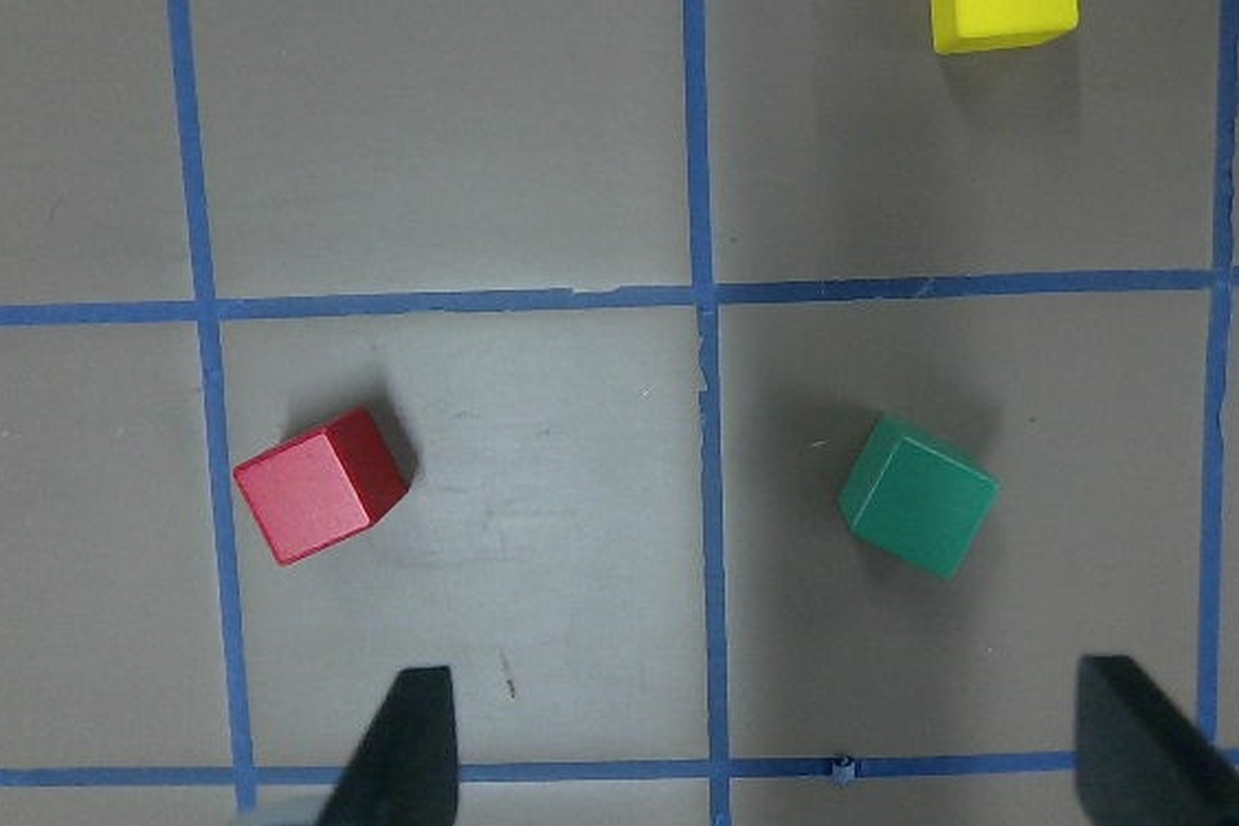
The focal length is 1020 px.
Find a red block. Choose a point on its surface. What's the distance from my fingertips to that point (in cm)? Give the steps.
Where the fingertips would meet: at (757, 683), depth ≈ 16.0 cm
Red block: at (328, 484), depth ≈ 44.5 cm
Ahead = object depth - fingertip depth = 44.5 - 16.0 = 28.5 cm
Right of the fingertips ≈ -16.5 cm
Down from the fingertips ≈ 1.5 cm
Straight-line distance = √(ahead² + right² + down²) = √(28.5² + (-16.5)² + 1.5²) = 33.0 cm
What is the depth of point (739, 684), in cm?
50.6
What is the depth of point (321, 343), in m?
0.492
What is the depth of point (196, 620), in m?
0.510
